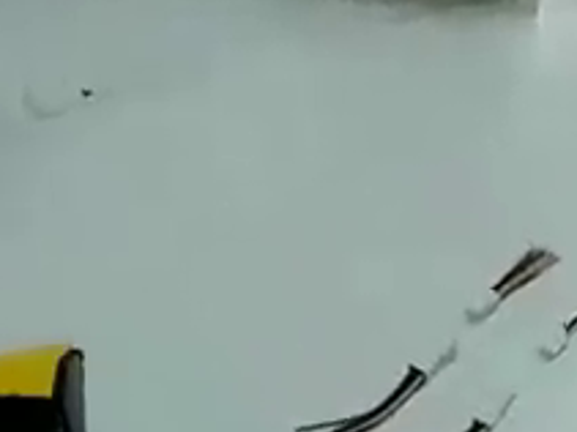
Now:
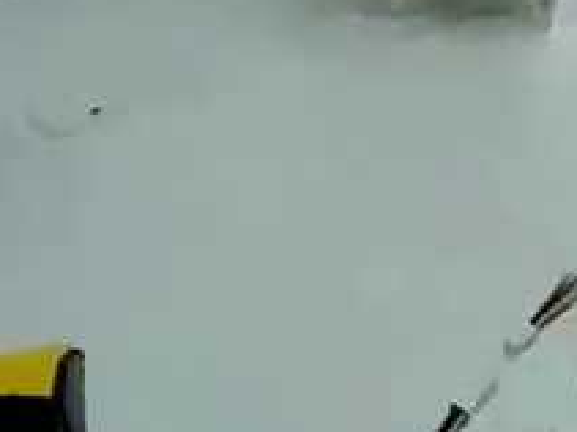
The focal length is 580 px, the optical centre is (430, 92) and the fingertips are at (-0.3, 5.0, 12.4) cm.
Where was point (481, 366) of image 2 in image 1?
[443, 331]
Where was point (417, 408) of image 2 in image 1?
[378, 371]
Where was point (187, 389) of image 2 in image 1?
[163, 352]
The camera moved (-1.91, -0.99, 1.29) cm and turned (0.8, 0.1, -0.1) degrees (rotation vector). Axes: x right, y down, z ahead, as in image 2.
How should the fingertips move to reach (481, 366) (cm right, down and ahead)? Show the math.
Same point in image 1: (443, 331)
Lens distortion: too large to triangulate
Depth ≈ 26.7 cm
Right of the camera ≈ 2.6 cm
Down from the camera ≈ 13.7 cm
Offset = (right, down, depth) − fingertips = (2.6, 13.7, 26.7) − (-0.3, 5.0, 12.4) = (2.9, 8.7, 14.3) cm
Would closing now pinch that exact spot? no
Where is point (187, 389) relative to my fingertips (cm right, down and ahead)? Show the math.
Same point in image 1: (163, 352)
Lens distortion: too large to triangulate
Depth ≈ 23.0 cm
Right of the camera ≈ -11.4 cm
Down from the camera ≈ 14.0 cm
Offset = (right, down, depth) − fingertips = (-11.4, 14.0, 23.0) − (-0.3, 5.0, 12.4) = (-11.1, 9.0, 10.6) cm
Would closing now pinch that exact spot? no
